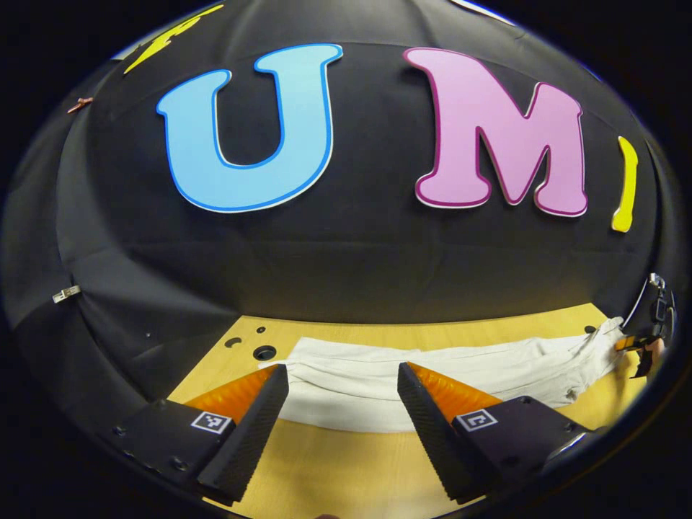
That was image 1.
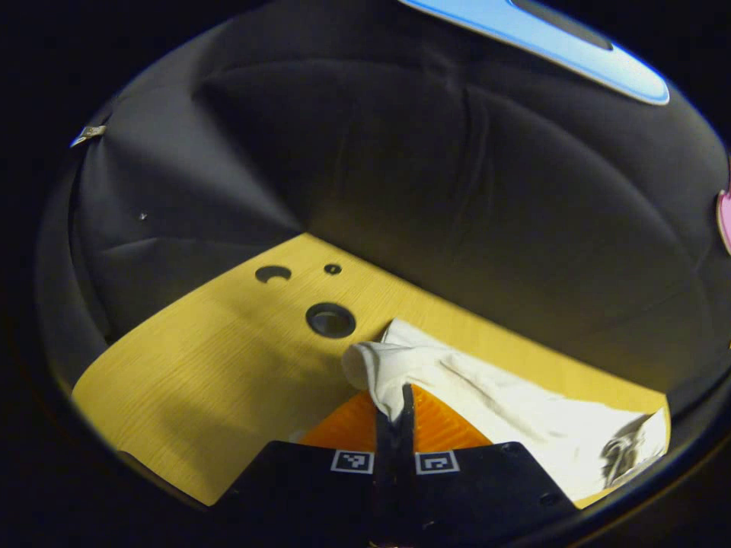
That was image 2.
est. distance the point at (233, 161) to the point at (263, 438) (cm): 35.4
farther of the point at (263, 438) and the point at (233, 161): point at (233, 161)
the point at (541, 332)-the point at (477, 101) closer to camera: point at (477, 101)
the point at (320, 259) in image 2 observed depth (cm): 33.4
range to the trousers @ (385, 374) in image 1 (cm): 37.2
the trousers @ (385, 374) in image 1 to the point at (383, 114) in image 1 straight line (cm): 47.6
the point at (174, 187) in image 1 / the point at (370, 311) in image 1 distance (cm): 48.6
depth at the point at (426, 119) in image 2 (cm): 15.2
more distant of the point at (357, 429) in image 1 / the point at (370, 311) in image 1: point at (370, 311) in image 1
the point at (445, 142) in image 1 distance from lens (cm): 25.4
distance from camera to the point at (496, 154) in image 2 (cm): 14.8
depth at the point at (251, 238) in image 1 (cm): 37.5
